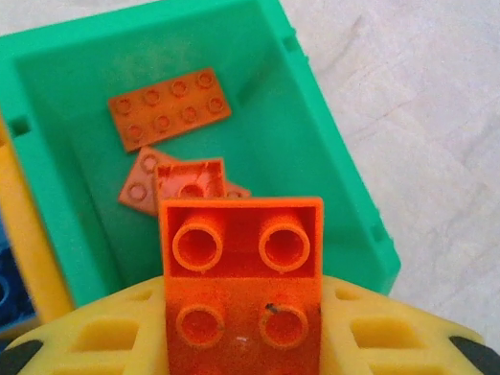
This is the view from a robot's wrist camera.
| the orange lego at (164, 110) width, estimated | 3.1 centimeters |
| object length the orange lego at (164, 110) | 6.3 centimeters |
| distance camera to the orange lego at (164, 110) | 21.2 centimeters |
